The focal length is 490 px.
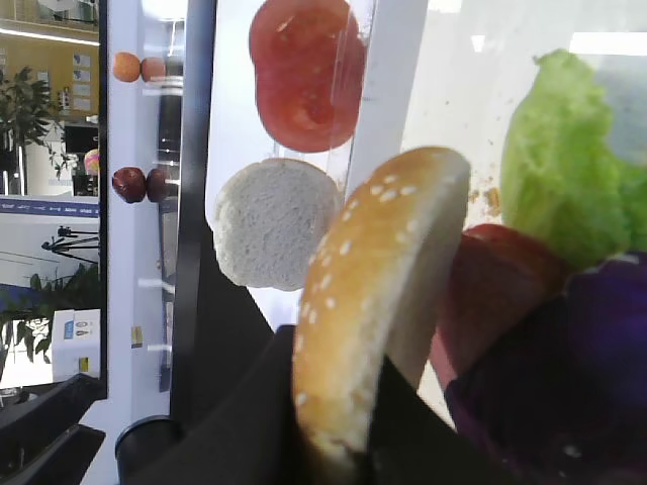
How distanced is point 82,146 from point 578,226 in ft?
15.004

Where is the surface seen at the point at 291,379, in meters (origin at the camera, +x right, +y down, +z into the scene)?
(-0.006, 0.028, 0.090)

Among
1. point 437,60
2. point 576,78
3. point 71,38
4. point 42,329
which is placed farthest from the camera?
point 71,38

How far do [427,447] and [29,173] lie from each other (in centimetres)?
515.7

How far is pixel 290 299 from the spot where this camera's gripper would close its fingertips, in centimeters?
29.6

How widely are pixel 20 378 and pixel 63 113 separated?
2.434 metres

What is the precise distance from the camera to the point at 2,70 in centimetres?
445.4

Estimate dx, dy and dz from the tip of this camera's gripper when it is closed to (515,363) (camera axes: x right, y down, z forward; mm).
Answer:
(49, 2, 10)

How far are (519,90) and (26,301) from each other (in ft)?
13.691

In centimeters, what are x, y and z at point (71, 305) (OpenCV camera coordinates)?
(-189.4, 58.2, 370.0)

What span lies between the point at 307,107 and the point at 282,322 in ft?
0.707

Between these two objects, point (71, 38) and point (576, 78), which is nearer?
point (576, 78)

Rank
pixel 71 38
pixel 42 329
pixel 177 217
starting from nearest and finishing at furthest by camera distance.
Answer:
pixel 177 217 < pixel 42 329 < pixel 71 38

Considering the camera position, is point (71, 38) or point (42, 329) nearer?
point (42, 329)

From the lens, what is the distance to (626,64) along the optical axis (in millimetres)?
152

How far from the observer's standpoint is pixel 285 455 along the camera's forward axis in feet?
0.250

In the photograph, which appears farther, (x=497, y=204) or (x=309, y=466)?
(x=497, y=204)

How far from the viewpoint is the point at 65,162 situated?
14.840 ft

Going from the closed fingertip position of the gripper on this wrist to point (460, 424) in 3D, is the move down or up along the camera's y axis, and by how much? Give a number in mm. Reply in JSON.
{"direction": "down", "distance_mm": 29}

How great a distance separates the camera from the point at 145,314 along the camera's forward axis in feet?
4.917

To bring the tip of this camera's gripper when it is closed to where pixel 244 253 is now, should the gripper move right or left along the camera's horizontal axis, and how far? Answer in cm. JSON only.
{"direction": "left", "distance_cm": 4.8}

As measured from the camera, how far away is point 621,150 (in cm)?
15.3

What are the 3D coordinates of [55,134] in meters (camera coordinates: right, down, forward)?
(-2.473, -0.844, 4.544)

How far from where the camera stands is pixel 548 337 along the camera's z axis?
0.399 ft

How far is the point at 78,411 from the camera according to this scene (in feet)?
1.188

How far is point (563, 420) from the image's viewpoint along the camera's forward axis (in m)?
0.119
